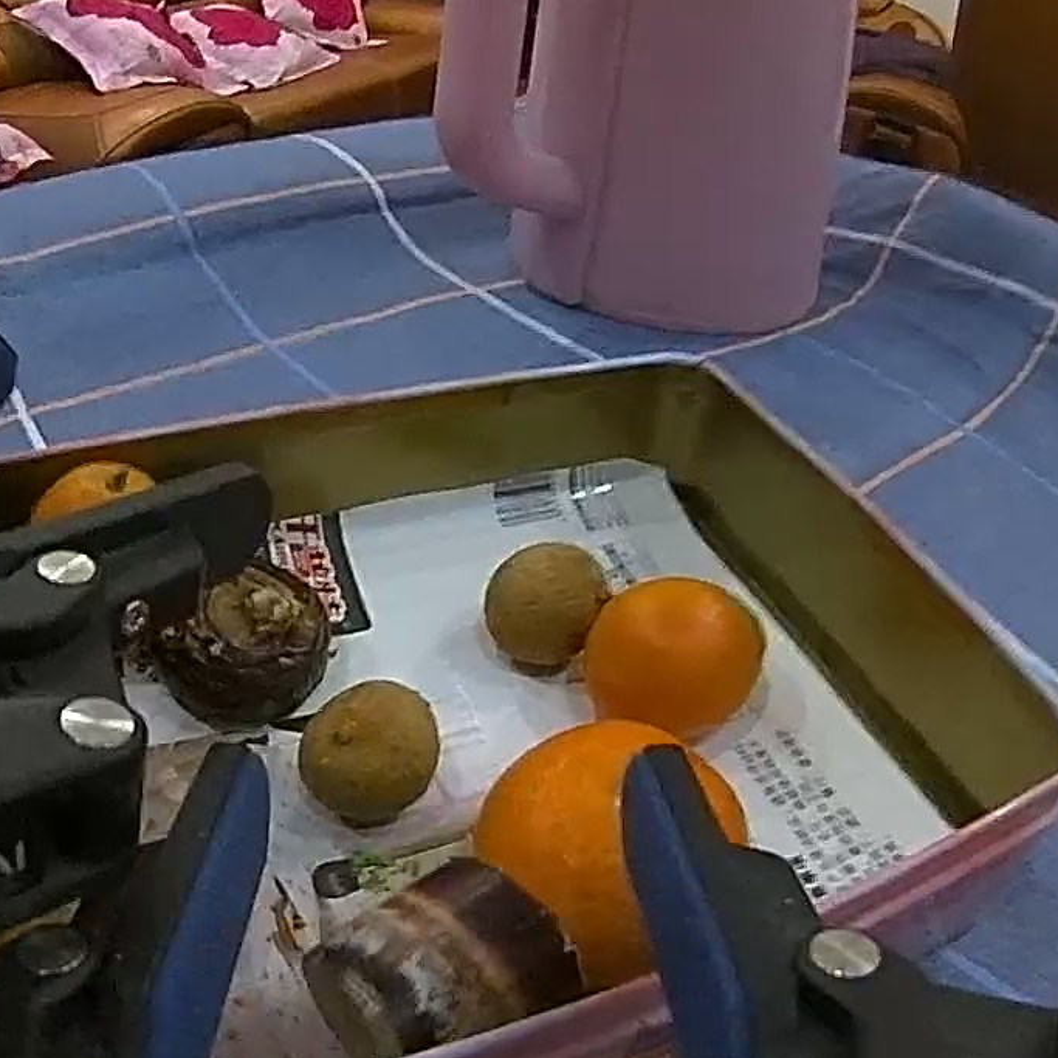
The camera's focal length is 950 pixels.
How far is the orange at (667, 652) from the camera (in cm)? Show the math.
True size: about 3.6 cm
Endpoints: (590, 630), (757, 678)
Size in pixels = sqrt((757 - 590)^2 + (678 - 630)^2) = 174 px
Distance = focal length * true size / size in pixels = 950 * 3.6 / 174 = 19.7 cm
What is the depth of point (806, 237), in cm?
35.5
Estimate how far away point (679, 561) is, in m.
0.243
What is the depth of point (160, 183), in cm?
38.5
